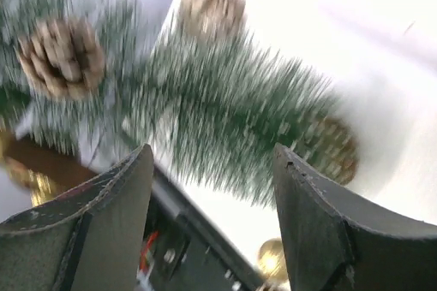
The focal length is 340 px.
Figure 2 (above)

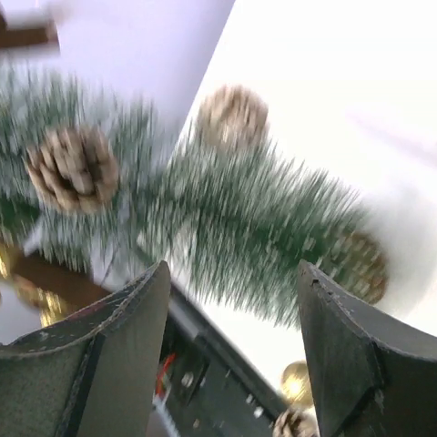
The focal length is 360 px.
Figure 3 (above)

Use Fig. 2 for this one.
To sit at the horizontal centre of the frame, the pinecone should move right.
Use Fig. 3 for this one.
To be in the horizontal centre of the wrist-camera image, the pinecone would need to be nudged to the right.
